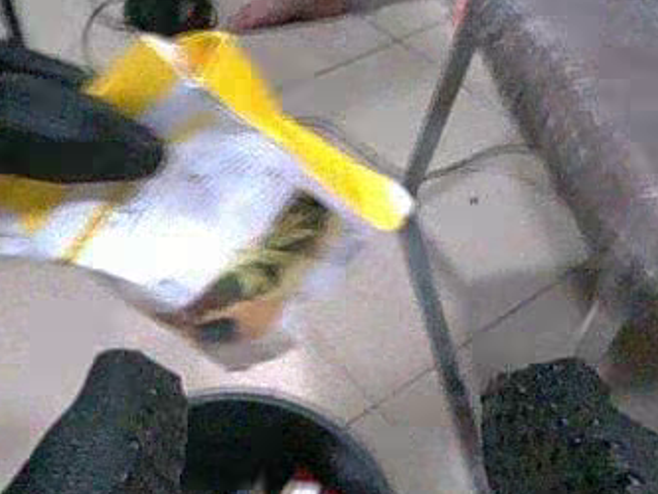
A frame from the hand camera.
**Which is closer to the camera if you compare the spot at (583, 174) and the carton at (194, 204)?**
The nearer one is the carton at (194, 204).

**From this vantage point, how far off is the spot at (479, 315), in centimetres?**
Looks like 101.6 centimetres.

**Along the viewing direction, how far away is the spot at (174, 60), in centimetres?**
That's 24.4 centimetres.

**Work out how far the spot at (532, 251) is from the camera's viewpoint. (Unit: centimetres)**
Estimated at 109.6 centimetres.

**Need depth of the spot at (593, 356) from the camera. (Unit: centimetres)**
Approximately 64.2 centimetres.

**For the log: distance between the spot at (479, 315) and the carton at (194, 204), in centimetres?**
Just about 78.9 centimetres.

